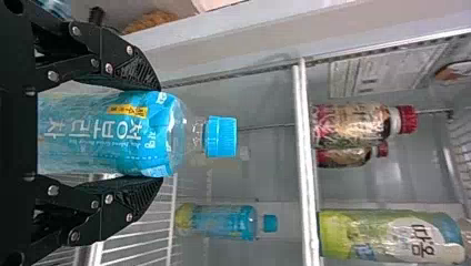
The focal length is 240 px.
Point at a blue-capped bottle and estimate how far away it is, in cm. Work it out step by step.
Position in the image: (127, 132)
Opposite edges: (137, 91), (137, 174)
Apparent span = 174 - 91 = 83 px
Real span ≈ 5.7 cm
Distance from the camera = focal length · real span / apparent span = 240 · 5.7 / 83 = 16.5 cm
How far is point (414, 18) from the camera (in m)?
0.263
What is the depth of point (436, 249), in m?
0.253
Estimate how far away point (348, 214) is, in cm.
29.8
